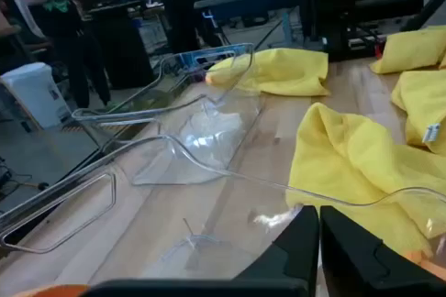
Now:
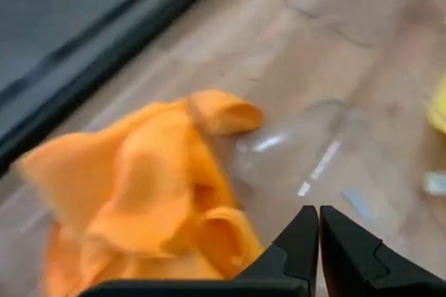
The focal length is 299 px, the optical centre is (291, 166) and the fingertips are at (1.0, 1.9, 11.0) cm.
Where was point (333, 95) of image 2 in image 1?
[185, 237]
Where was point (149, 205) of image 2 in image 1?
out of view
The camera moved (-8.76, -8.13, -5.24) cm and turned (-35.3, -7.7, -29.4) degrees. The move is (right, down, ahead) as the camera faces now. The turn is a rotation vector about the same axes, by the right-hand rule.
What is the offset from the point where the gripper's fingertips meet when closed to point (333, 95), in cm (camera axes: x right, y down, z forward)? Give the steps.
Match in image 1: (185, 237)
Lens distortion: small
Corrected for the turn = (185, 237) rotated by (35.3, 7.7, 29.4) degrees = (247, -2)
Shift in y = -2 - 95 = -97 px
Pixels from centre = -2 - 166 = -168 px
Depth = (focal length * move down - pixels from centre * move ahead) / shift = (299 * (-8.13) - (-168) * (-5.24)) / (-97) = (-2430.87 - 880.32) / (-97) = -3311.19 / (-97) = 34.1 cm
Right of the camera = (x - centre x) * depth / focal length = (333 - 291) * 34.1 / 299 = 4.8 cm
Down from the camera = (y - centre y) * depth / focal length = (95 - 166) * 34.1 / 299 = -8.1 cm
Offset = (right, down, depth) - fingertips = (4.8, -8.1, 34.1) - (1.0, 1.9, 11.0) = (3.8, -10.0, 23.1) cm
Between the fingers? no
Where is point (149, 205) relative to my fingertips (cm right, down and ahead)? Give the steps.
Match in image 1: out of view, so can't triangulate
Estimated depth ~ 22.7 cm
Right of the camera = (x - centre x) * depth / focal length = (149 - 291) * 22.7 / 299 = -10.8 cm
Down from the camera = (y - centre y) * depth / focal length = (205 - 166) * 22.7 / 299 = 3.0 cm
Offset = (right, down, depth) - fingertips = (-10.8, 3.0, 22.7) - (1.0, 1.9, 11.0) = (-11.8, 1.1, 11.7) cm
Between the fingers? no
